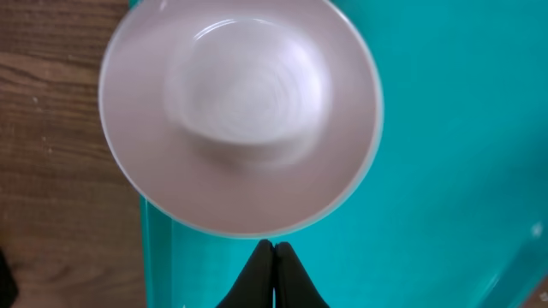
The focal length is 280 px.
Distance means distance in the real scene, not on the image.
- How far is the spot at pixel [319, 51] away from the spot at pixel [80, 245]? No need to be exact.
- Just about 9 inches.
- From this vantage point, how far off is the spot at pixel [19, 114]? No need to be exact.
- 6 inches or so.
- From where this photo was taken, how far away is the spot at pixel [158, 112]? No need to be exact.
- It's 6 inches away.
